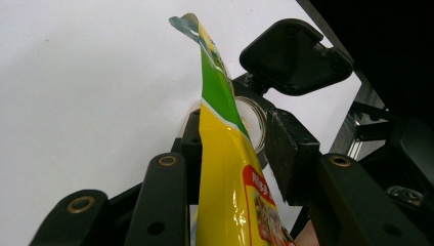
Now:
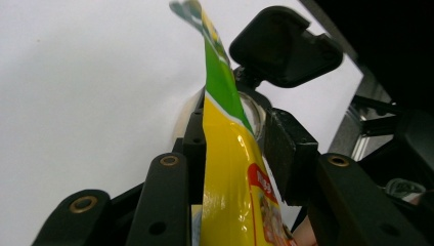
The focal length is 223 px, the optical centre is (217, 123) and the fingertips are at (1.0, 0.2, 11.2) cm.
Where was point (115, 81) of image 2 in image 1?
[122, 82]
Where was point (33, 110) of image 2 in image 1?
[40, 109]
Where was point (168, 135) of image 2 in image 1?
[172, 137]
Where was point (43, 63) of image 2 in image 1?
[51, 62]
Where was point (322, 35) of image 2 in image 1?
[334, 47]
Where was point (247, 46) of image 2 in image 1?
[257, 54]
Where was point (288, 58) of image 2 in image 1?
[294, 68]
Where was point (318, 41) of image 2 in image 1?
[330, 54]
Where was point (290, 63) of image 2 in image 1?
[296, 71]
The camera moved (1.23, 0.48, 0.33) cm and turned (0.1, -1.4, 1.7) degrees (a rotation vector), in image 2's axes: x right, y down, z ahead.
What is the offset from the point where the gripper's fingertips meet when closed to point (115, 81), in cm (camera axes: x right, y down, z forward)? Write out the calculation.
Same point in image 1: (122, 82)
Lens distortion: small
Without the rotation = (122, 82) rotated by (-0.1, 1.4, -1.7) degrees = (127, 86)
Shift in x = 127 − 115 = 12 px
Pixels from centre = 127 − 217 = -90 px
Depth = (focal length × move right − pixels from centre × move ahead) / shift = (223 × 1.23 − (-90) × 0.33) / 12 = (274.29 − (-29.7)) / 12 = 303.99 / 12 = 25.3 cm
Right of the camera = (x − centre x) × depth / focal length = (115 − 217) × 25.3 / 223 = -11.6 cm
Down from the camera = (y − centre y) × depth / focal length = (81 − 123) × 25.3 / 223 = -4.8 cm
From the fingertips = (right, down, depth) − fingertips = (-11.6, -4.8, 25.3) − (1.0, 0.2, 11.2) = (-12.6, -5.0, 14.1) cm
If I closed now, would that point be between the fingertips? no
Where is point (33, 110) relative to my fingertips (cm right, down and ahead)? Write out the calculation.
Same point in image 1: (40, 109)
Lens distortion: small
Without the rotation = (40, 109) rotated by (-0.1, 1.4, -1.7) degrees = (48, 115)
Shift in x = 48 − 33 = 15 px
Pixels from centre = 48 − 217 = -169 px
Depth = (focal length × move right − pixels from centre × move ahead) / shift = (223 × 1.23 − (-169) × 0.33) / 15 = (274.29 − (-55.77)) / 15 = 330.06 / 15 = 22.0 cm
Right of the camera ≈ -18.4 cm
Down from the camera ≈ -1.3 cm
From the fingertips = (right, down, depth) − fingertips = (-18.4, -1.3, 22.0) − (1.0, 0.2, 11.2) = (-19.4, -1.5, 10.8) cm
If I closed now, would that point be between the fingertips? no
